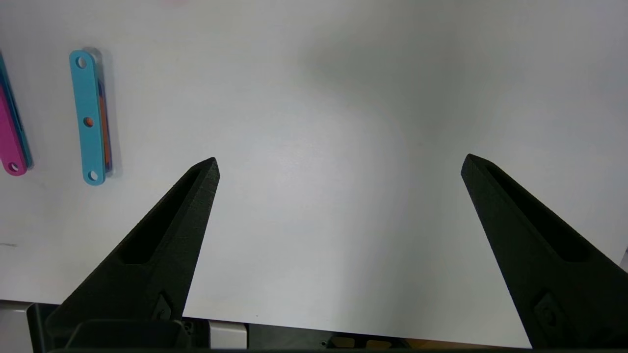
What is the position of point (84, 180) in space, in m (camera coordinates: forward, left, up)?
(0.310, 0.228, 0.000)

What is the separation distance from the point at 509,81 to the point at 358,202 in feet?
0.540

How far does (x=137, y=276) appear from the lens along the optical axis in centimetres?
7.8

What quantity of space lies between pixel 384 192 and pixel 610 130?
7.86 inches

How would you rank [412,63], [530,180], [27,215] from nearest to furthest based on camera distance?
[412,63] → [530,180] → [27,215]

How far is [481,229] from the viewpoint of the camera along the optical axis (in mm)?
305

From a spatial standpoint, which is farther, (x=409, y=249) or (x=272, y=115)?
(x=409, y=249)

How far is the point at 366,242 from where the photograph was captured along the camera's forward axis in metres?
0.314

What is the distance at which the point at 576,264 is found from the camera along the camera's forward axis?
0.075m

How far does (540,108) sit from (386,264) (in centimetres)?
19.6

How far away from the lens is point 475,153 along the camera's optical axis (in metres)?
0.284

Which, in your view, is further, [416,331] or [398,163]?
[416,331]

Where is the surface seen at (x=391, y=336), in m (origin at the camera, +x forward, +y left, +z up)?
(0.347, -0.081, -0.170)

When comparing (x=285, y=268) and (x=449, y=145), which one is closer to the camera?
(x=449, y=145)

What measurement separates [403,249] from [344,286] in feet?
0.233

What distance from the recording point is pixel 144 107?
0.286 meters

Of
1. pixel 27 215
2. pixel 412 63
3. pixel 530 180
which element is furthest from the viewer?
pixel 27 215

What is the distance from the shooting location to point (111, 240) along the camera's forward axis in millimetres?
326

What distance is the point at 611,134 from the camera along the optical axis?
275mm

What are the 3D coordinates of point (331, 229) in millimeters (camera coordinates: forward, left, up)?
(311, -15, -47)

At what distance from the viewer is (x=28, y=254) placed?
338 mm

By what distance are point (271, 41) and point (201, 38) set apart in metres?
0.060

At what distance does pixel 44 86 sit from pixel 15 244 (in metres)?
0.177
